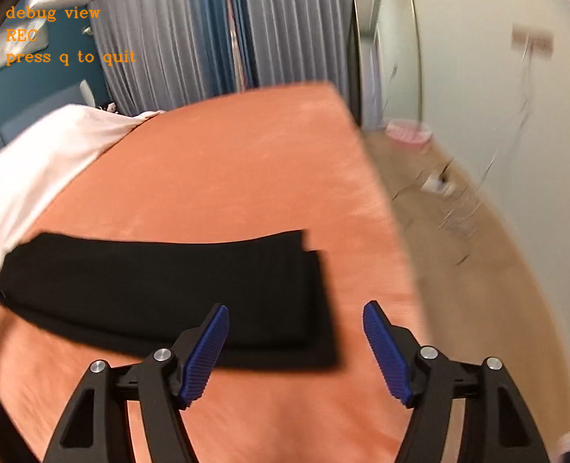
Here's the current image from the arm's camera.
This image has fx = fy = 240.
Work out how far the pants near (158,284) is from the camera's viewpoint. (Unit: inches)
Approx. 9.4 inches.

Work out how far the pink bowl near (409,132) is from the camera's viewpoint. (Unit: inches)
Approx. 61.1 inches.

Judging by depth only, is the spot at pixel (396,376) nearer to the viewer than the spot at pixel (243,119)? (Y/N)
Y.

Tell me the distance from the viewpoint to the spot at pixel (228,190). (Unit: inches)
Approx. 15.4 inches.

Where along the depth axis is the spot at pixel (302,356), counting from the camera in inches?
Approx. 6.4 inches.

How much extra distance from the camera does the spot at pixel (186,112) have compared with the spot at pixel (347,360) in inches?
Approx. 41.6 inches.

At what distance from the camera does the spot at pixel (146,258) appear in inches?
Approx. 11.0 inches.

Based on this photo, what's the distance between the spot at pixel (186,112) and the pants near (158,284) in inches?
Approx. 51.7 inches.

